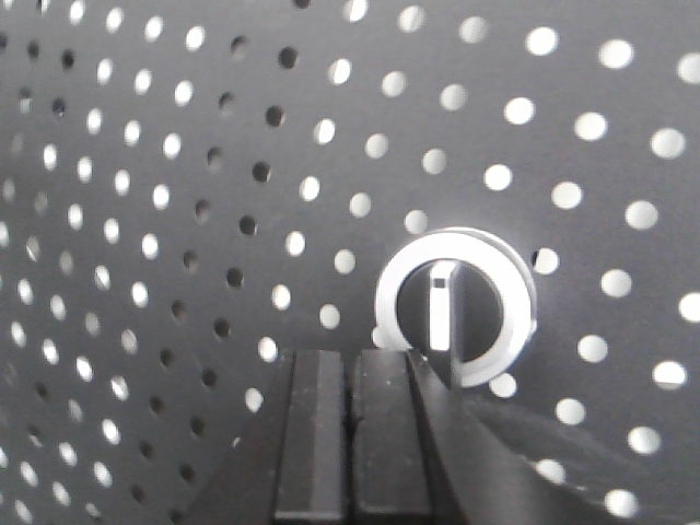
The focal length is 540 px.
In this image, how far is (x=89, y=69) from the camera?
184mm

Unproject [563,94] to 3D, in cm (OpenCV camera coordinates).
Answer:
(5.3, -3.7, 13.5)

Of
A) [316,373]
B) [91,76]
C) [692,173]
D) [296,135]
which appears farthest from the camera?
[91,76]

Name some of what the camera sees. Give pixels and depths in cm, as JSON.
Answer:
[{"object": "toggle switch", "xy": [455, 306], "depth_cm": 12.7}]

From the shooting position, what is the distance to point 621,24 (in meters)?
0.13

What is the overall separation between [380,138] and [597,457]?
0.333 ft

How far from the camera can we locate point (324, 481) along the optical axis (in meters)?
0.07

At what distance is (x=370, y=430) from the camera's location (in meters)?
0.09

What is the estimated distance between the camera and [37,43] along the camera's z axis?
195 millimetres

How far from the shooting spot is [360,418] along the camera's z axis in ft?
0.30

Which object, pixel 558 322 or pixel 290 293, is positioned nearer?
pixel 558 322

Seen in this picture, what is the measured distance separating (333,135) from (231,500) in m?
0.11

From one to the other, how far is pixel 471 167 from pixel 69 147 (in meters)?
0.14

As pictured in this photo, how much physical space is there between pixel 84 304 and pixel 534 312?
14.9cm

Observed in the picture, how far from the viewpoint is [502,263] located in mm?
132

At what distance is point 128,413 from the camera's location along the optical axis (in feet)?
0.61

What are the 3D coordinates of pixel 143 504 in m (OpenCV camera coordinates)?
(-0.070, 0.089, 0.188)

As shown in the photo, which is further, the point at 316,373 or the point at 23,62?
the point at 23,62
